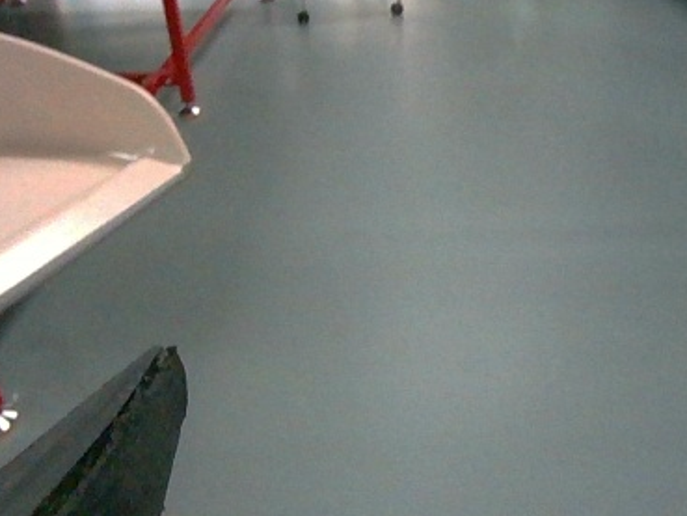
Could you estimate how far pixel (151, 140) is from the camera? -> approximately 32.6 centimetres
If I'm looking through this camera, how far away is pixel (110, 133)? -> approximately 33.1 centimetres
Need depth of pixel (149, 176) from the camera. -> approximately 31.6 centimetres
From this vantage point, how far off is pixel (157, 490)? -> approximately 10.5 centimetres
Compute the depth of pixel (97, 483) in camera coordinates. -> approximately 8.1 centimetres
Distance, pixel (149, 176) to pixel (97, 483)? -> approximately 24.9 centimetres
